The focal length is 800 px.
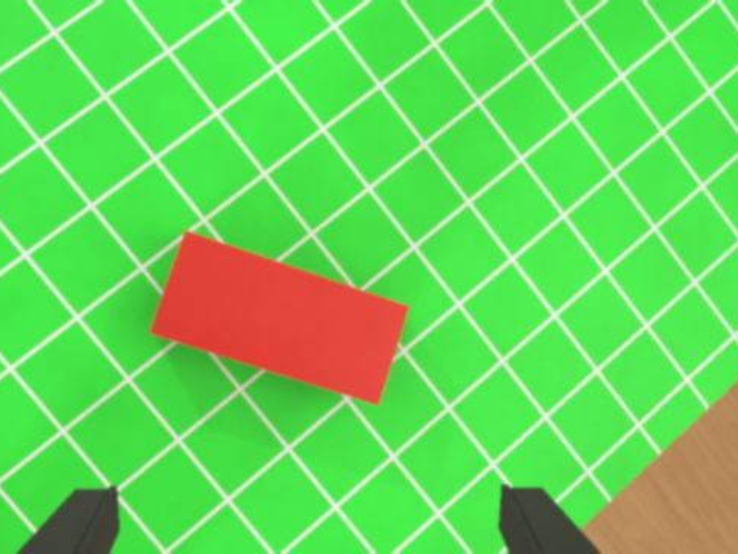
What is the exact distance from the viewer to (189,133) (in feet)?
1.164

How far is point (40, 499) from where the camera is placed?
33.5cm

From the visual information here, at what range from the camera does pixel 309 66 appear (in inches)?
14.49

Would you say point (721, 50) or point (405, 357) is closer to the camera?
point (405, 357)

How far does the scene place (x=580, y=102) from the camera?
397 mm

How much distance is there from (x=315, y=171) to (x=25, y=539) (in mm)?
201

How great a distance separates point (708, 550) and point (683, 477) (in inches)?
4.70

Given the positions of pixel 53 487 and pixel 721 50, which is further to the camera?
pixel 721 50

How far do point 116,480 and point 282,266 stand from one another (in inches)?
4.61

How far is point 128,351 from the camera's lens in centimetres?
34.5

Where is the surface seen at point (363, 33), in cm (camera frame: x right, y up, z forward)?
(-0.3, 11.4, 37.4)

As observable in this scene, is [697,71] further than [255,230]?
Yes

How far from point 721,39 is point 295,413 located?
0.936ft

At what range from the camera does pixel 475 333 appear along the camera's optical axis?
14.97 inches

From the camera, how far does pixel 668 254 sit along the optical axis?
0.404 meters

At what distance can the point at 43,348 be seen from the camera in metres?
0.338

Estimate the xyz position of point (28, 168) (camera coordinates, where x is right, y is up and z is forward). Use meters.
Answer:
(-0.146, 0.046, 0.339)

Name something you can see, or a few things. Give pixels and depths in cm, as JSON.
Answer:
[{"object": "block", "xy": [279, 319], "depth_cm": 33.3}]
